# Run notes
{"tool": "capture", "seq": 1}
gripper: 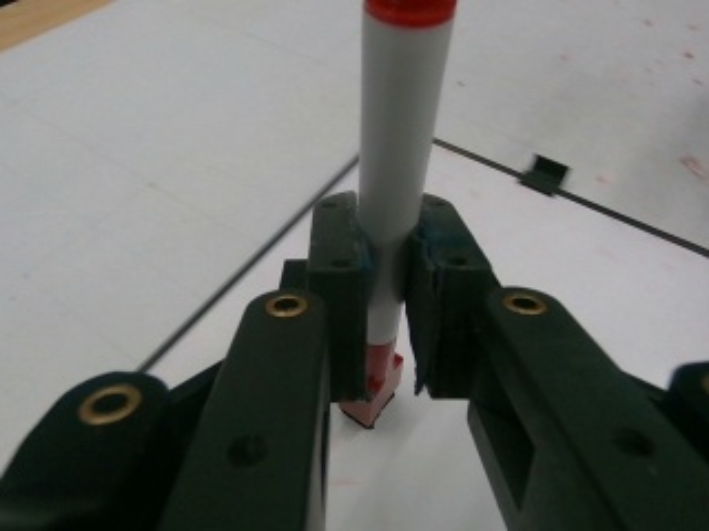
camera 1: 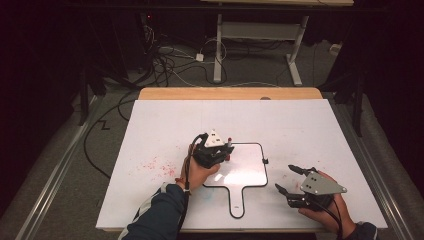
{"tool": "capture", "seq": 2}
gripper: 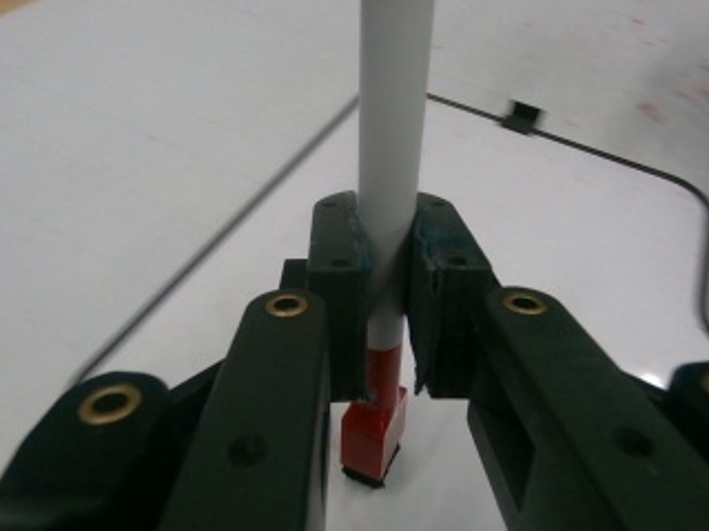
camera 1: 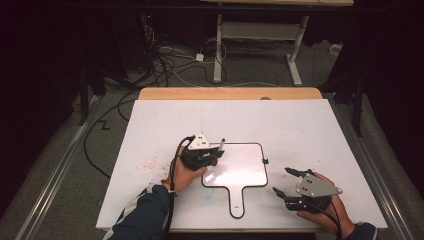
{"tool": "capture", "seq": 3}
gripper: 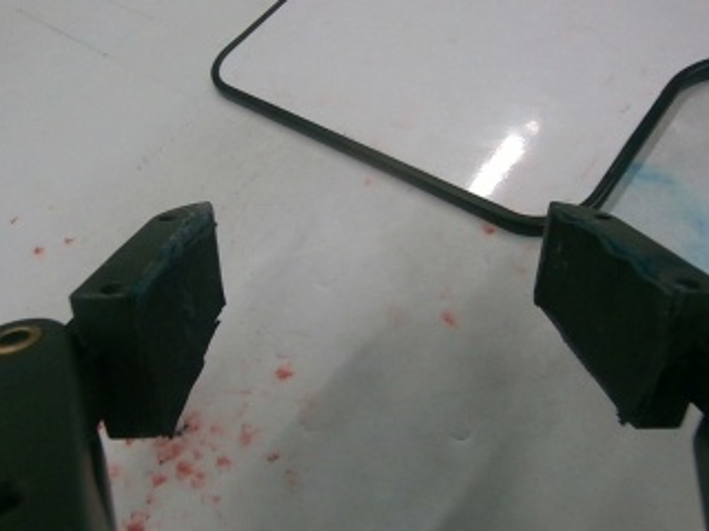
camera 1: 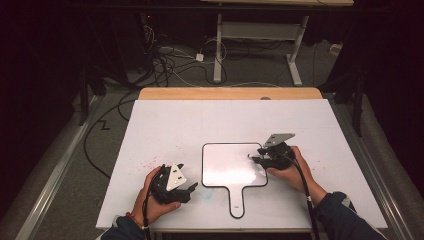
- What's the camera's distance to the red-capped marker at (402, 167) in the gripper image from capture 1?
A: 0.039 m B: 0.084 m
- B
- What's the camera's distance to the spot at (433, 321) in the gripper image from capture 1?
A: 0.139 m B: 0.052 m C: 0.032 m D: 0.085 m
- D
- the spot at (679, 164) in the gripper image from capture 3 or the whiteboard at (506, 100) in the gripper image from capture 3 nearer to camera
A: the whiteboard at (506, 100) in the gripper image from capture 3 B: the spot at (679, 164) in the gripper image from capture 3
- B
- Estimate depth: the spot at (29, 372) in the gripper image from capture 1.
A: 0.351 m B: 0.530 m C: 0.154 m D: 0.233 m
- C
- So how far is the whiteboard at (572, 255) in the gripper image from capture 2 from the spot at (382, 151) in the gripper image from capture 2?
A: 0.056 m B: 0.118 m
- B
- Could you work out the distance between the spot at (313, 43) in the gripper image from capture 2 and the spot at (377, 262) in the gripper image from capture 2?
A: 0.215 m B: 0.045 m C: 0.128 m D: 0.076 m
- A
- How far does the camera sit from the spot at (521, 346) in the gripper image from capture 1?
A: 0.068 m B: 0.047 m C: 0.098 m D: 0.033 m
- A
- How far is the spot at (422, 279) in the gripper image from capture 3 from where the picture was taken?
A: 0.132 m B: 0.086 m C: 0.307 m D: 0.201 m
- A
